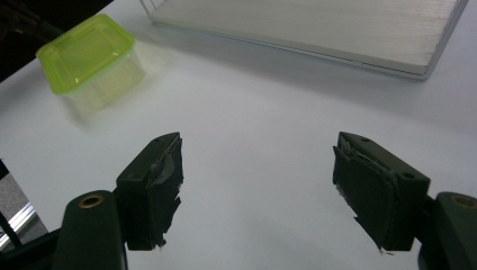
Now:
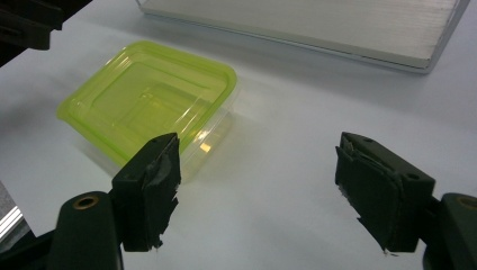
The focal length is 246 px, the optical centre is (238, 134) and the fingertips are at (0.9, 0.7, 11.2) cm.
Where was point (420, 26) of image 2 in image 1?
[417, 34]
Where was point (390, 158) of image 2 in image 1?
[387, 157]
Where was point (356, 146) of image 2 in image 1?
[353, 146]
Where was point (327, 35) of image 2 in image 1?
[329, 43]
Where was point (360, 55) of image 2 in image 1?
[361, 62]
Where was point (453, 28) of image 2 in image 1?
[449, 36]
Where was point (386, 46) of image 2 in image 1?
[385, 53]
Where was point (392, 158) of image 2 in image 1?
[388, 157]
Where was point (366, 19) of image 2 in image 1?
[366, 28]
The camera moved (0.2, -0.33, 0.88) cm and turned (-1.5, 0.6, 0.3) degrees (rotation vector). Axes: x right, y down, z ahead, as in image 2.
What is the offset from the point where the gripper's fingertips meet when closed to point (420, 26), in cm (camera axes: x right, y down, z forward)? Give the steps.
Match in image 1: (417, 34)
Lens distortion: small
Corrected for the turn = (417, 34) rotated by (1.5, -0.6, -0.3) degrees = (414, 26)
Disparity in x = 414 − 420 = -6 px, too small to triangulate
Depth by eye ≈ 21.7 cm
Right of the camera ≈ 16.3 cm
Down from the camera ≈ -9.7 cm
Offset = (right, down, depth) − fingertips = (16.3, -9.7, 21.7) − (0.9, 0.7, 11.2) = (15.4, -10.4, 10.5) cm
Between the fingers? no
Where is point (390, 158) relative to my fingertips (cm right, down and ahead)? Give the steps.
Match in image 1: (387, 157)
Lens distortion: small
Corrected for the turn = (387, 157) rotated by (1.5, -0.6, -0.3) degrees = (383, 150)
Disparity in y = 150 − 158 = -8 px, too small to triangulate
Depth by eye ≈ 7.7 cm
Right of the camera = (x − centre x) × depth ÷ focal length = (390 − 238) × 7.7 ÷ 246 = 4.8 cm
Down from the camera = (y − centre y) × depth ÷ focal length = (158 − 134) × 7.7 ÷ 246 = 0.8 cm
Offset = (right, down, depth) − fingertips = (4.8, 0.8, 7.7) − (0.9, 0.7, 11.2) = (3.9, 0.1, -3.5) cm
Between the fingers? maybe
